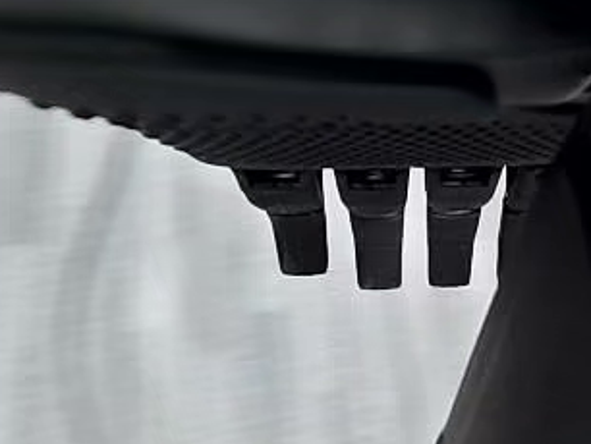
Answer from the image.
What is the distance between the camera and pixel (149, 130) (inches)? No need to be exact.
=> 4 in.
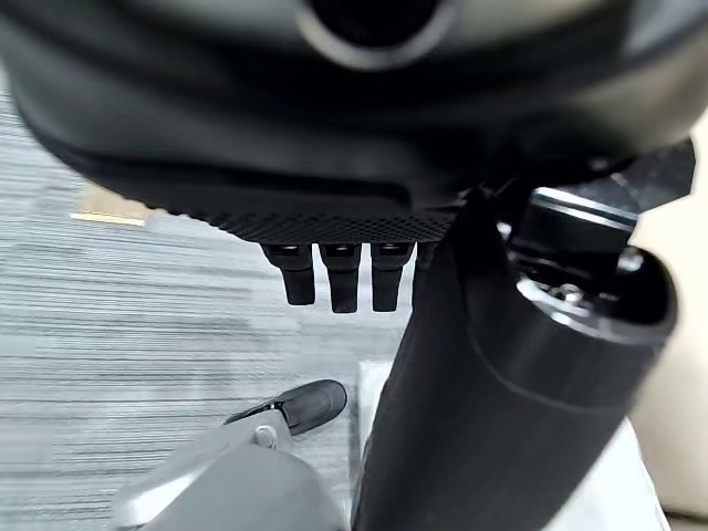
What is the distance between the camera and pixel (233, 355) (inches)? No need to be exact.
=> 24 in.
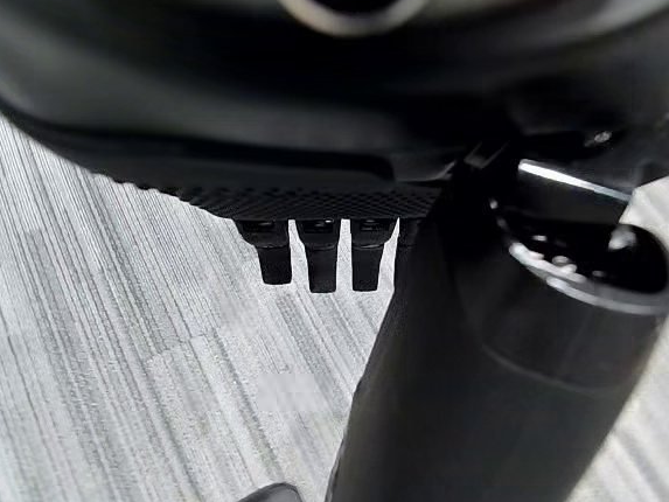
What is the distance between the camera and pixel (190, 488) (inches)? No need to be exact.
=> 21 in.
